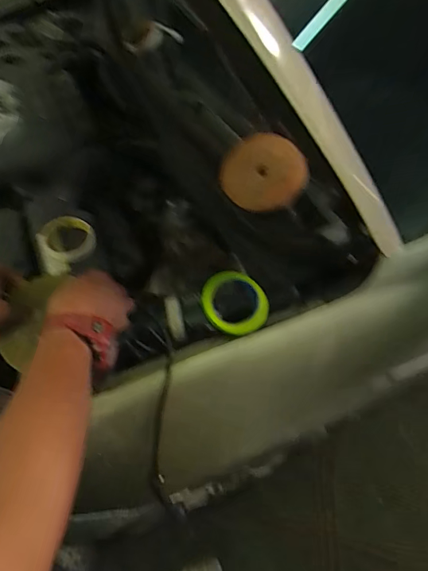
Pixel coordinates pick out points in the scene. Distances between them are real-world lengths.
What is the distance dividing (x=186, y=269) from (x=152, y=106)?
474 mm

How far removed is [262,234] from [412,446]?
997 millimetres

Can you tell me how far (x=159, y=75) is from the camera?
2.906ft

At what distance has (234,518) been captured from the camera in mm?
1210

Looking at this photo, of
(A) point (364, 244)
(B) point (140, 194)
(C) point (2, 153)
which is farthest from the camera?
(C) point (2, 153)

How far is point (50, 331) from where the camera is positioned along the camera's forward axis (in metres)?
0.400

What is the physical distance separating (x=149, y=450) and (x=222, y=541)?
754 millimetres

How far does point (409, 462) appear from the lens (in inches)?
50.88

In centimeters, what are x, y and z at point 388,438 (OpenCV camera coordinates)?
(56.2, 49.2, 129.9)

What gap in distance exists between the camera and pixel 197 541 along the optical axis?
3.903ft

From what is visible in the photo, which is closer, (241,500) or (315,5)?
(241,500)

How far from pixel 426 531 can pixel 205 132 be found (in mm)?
1302

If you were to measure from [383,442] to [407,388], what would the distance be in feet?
0.940

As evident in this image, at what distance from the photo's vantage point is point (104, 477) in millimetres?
652

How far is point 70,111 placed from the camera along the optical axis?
999 mm

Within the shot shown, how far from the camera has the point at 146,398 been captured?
61.3cm

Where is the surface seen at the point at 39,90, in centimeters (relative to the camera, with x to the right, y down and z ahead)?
(-45.9, -51.2, 105.7)

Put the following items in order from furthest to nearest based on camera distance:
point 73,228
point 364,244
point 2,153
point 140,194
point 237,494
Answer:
point 237,494 → point 2,153 → point 140,194 → point 73,228 → point 364,244

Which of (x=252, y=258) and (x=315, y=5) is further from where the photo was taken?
(x=315, y=5)

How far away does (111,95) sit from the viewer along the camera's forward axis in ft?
3.616

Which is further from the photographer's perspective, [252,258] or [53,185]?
[53,185]

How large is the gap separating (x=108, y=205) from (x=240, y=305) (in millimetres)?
391

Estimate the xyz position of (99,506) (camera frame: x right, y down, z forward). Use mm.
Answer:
(-194, 373, 681)
